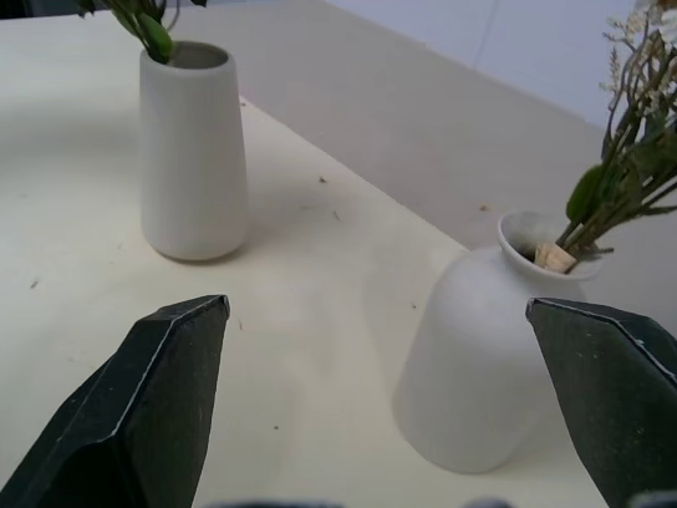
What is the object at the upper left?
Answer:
It is a pale vase with green stems in it.
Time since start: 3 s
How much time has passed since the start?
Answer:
3 seconds.
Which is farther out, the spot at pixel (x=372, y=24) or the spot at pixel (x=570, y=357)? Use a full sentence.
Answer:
Ranking the spot at pixel (x=372, y=24) and the spot at pixel (x=570, y=357) by depth, the farther comes out as the spot at pixel (x=372, y=24).
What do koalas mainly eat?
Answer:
Koalas mainly eat eucalyptus leaves.
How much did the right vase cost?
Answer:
I can't tell the vase's price from the photo.
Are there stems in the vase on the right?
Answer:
Yes, there are.
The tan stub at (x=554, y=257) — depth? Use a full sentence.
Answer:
The depth at the tan stub at (x=554, y=257) is 21.8 centimetres.
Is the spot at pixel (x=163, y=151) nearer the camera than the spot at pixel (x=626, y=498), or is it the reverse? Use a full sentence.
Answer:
Out of the spot at pixel (x=163, y=151) and the spot at pixel (x=626, y=498), closest to the camera is the spot at pixel (x=626, y=498).
